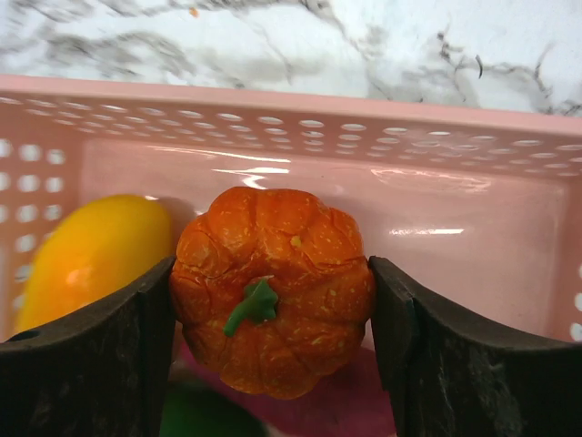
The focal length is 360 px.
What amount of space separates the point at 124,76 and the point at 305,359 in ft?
0.61

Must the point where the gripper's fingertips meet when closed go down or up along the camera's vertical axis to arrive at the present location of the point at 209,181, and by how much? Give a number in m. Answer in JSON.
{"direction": "up", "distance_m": 0.040}

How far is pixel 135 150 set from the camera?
203 millimetres

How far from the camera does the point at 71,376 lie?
6.7 centimetres

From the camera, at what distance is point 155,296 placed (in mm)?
110

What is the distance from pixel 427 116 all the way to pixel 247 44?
0.13 meters

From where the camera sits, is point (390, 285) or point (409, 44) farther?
point (409, 44)

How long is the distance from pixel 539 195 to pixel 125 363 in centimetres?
20.2

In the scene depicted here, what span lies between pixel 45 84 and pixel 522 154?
18.0 centimetres

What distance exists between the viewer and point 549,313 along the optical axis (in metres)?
0.18

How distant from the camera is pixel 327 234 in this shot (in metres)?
0.12

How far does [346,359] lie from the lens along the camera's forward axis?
0.12m

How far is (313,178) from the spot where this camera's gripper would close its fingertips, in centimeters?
6.5

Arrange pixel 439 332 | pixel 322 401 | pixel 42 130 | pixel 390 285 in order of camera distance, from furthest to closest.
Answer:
pixel 42 130, pixel 322 401, pixel 390 285, pixel 439 332

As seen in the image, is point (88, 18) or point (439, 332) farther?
point (88, 18)

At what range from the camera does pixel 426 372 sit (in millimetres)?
84

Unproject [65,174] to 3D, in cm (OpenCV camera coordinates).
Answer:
(-12.3, -2.5, 19.3)

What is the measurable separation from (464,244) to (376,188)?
0.181 feet

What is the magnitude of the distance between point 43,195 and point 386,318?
0.17 meters

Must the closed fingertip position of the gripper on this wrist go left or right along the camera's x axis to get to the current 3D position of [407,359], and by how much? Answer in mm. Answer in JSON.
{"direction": "right", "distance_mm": 38}

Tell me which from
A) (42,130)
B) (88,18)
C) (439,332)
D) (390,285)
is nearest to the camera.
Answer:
(439,332)

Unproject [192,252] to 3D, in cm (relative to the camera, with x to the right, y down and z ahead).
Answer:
(-3.3, 1.1, 11.6)

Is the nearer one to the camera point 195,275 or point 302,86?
point 195,275

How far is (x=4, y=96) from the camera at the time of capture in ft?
0.43

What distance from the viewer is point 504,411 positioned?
5.9 centimetres

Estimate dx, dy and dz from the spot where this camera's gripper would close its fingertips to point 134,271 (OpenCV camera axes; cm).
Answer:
(-6.5, 0.5, 1.2)

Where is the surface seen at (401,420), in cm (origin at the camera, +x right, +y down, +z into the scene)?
(3.2, 5.8, 10.3)
